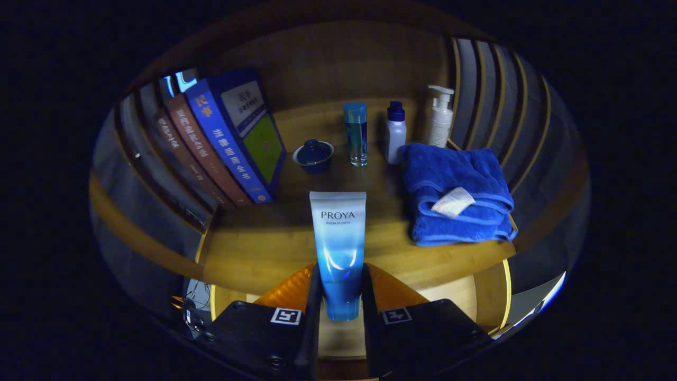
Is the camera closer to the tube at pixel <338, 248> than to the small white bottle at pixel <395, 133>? yes
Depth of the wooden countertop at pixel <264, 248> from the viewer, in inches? 8.5 inches
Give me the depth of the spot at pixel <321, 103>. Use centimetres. 28.6 centimetres
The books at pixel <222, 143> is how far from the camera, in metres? 0.178 metres
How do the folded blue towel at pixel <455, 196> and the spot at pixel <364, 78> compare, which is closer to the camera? the folded blue towel at pixel <455, 196>
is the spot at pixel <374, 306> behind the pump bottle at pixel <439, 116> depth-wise no
